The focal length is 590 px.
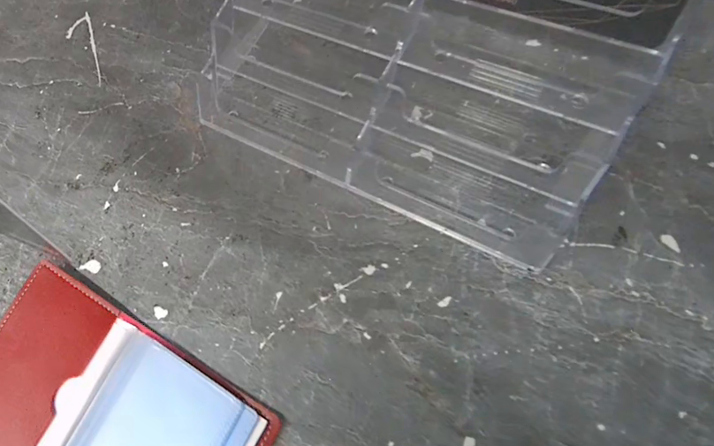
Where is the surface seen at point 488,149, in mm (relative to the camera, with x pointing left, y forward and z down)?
(-63, 369, -37)

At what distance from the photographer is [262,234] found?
0.341m

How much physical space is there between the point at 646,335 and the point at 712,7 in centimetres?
18.3

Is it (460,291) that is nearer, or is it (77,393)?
(77,393)

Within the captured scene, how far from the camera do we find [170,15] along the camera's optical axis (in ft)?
1.330

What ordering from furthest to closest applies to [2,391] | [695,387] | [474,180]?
[474,180], [695,387], [2,391]

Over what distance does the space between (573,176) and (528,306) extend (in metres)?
0.072

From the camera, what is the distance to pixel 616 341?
0.331 m

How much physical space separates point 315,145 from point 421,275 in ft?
0.298

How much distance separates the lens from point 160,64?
1.269ft

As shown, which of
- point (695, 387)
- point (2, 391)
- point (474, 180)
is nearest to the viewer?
point (2, 391)

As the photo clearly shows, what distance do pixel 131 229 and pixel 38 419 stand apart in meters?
0.115

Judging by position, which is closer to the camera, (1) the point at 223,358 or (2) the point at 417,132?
(1) the point at 223,358

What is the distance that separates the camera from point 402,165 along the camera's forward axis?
0.362m

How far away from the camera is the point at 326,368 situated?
0.314 m

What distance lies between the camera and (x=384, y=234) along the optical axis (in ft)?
1.134

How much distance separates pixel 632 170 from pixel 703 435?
11.9 centimetres

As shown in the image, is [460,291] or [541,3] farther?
[460,291]

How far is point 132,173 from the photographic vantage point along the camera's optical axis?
1.156 ft

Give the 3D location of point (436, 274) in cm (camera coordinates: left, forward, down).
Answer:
(-3.5, 33.8, 2.4)

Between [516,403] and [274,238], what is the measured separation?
0.132 m

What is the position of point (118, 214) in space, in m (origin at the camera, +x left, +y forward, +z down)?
(0.141, 0.340, -0.005)

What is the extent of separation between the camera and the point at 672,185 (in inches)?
14.35
